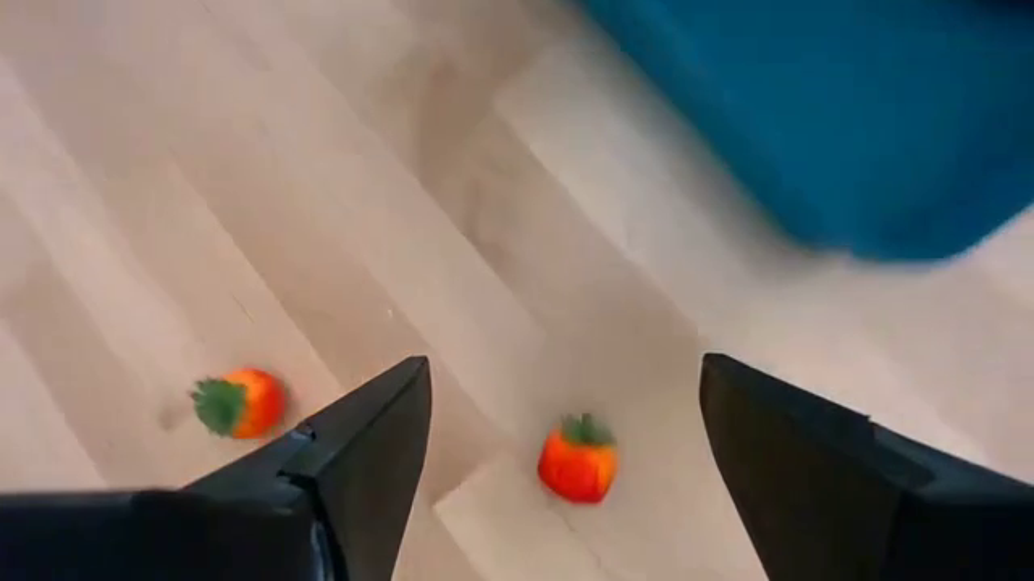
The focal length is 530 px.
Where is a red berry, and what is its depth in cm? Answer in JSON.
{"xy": [579, 459], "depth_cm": 19.6}
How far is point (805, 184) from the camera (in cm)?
20.8
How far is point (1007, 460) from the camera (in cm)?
18.8
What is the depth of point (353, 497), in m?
0.067
